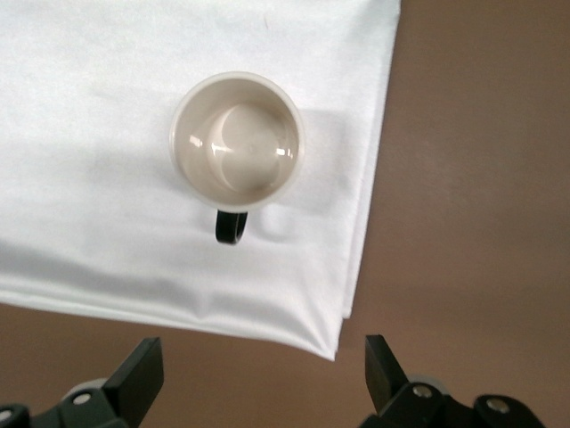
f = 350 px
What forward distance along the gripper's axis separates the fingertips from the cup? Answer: 6.7 inches
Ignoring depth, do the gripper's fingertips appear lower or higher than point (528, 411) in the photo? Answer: higher
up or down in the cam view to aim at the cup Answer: up
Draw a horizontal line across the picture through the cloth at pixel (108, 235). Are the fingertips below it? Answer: yes
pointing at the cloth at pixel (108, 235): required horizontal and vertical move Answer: 6.3 inches left; 0.8 inches up
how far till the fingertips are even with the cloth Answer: 6.7 inches
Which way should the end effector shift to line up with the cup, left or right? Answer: left
